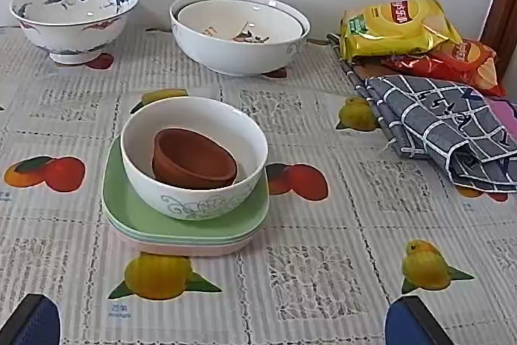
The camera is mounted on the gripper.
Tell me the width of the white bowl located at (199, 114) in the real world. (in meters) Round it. 0.12 m
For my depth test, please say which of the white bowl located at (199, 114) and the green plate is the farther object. The white bowl
